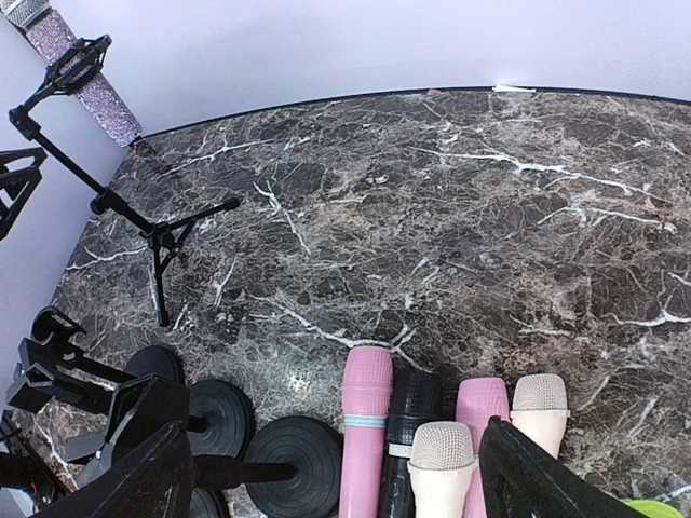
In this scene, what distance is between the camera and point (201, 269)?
1.577ft

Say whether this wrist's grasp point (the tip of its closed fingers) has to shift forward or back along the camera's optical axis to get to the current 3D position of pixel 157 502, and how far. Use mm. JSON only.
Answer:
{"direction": "back", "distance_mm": 19}

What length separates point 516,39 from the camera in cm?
39.8

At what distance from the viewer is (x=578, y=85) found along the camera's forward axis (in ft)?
1.384

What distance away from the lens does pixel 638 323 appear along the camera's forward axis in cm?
25.9

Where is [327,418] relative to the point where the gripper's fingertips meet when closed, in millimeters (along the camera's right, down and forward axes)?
(-8, 98, 236)

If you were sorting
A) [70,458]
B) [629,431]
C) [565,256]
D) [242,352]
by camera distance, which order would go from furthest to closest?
[242,352]
[565,256]
[629,431]
[70,458]

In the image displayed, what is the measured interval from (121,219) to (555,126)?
736 mm

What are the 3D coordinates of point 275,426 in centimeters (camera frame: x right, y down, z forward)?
(-5.7, 15.9, 32.5)

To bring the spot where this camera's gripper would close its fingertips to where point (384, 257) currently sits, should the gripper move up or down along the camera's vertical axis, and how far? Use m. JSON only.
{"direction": "up", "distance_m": 0.055}

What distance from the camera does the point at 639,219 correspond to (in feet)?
0.983

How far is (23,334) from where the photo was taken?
58.3 centimetres

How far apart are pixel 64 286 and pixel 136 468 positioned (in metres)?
0.748

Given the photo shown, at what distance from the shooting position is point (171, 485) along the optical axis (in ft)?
0.263

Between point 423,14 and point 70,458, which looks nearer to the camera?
point 70,458

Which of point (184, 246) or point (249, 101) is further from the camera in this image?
point (249, 101)

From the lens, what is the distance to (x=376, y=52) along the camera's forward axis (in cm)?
48.8

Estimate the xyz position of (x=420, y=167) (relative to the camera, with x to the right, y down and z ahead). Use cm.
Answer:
(10.3, -11.1, 43.2)

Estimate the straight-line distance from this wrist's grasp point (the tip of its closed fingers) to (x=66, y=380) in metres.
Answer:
0.180

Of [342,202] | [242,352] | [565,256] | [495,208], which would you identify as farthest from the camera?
[342,202]

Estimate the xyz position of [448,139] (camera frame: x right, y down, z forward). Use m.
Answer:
(0.144, -0.152, 0.439)

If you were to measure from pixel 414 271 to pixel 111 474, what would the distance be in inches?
13.26

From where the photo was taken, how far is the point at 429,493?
8.48 inches

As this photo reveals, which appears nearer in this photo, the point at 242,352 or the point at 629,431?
the point at 629,431

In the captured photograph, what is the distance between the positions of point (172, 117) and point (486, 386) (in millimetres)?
789

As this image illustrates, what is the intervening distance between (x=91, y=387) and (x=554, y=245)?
413 mm

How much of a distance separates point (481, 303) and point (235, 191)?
378mm
